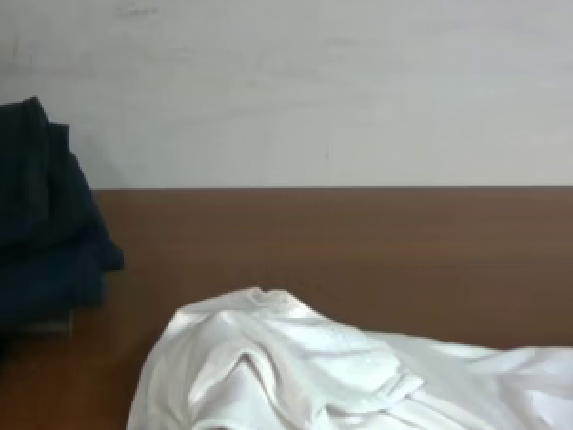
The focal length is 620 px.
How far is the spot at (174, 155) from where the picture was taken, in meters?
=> Its depth is about 0.608 m.
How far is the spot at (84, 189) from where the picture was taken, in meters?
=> Its depth is about 0.447 m.
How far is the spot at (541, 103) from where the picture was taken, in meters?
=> Its depth is about 0.645 m.
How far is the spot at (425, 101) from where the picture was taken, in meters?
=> Its depth is about 0.624 m.
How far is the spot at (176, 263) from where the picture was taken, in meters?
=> Its depth is about 0.489 m.
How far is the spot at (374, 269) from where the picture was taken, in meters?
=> Its depth is about 0.501 m.
